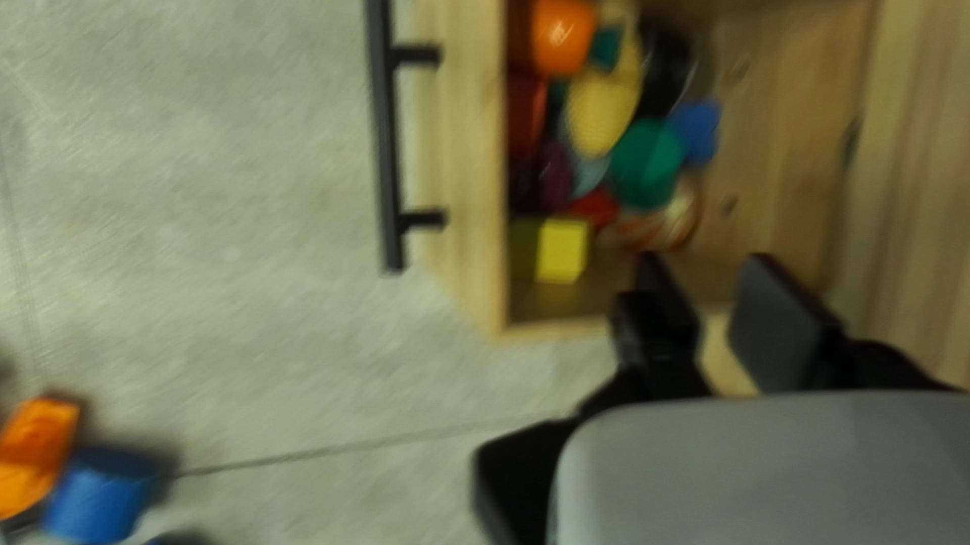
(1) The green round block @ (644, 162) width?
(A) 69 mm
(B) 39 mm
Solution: B
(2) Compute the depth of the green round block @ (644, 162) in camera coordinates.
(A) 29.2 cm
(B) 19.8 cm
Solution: A
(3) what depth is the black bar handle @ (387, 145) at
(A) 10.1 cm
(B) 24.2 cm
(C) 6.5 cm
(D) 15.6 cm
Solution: B
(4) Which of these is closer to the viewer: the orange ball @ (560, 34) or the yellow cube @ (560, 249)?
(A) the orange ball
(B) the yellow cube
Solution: A
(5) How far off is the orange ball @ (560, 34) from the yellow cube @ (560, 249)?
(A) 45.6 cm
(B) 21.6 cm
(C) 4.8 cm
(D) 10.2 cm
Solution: D
